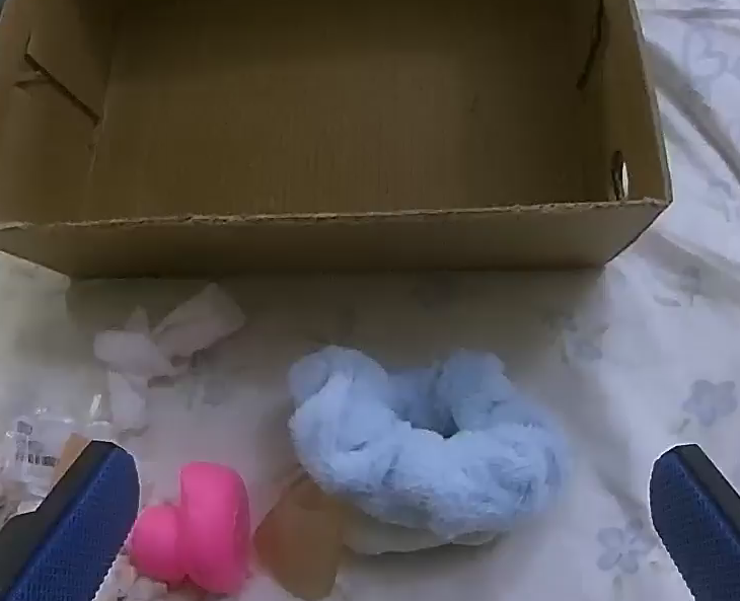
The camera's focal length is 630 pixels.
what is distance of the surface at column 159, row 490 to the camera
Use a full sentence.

The scene depth at the surface at column 159, row 490 is 9.7 inches.

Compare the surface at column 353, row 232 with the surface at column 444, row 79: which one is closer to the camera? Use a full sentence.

Between the surface at column 444, row 79 and the surface at column 353, row 232, the nearer to the camera turns out to be the surface at column 353, row 232.

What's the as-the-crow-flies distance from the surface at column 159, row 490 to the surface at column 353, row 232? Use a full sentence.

The segment joining the surface at column 159, row 490 and the surface at column 353, row 232 has a length of 5.3 inches.

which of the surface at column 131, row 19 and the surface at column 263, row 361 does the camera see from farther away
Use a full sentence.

Of the surface at column 131, row 19 and the surface at column 263, row 361, the camera is farther from the surface at column 131, row 19.

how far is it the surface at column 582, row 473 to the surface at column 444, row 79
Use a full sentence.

The actual distance between the surface at column 582, row 473 and the surface at column 444, row 79 is close to 8.2 inches.

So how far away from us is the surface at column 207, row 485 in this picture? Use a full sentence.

The distance between the lens and the surface at column 207, row 485 is 8.2 inches.

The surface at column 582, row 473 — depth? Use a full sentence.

The surface at column 582, row 473 appears at a camera distance of 8.9 inches.

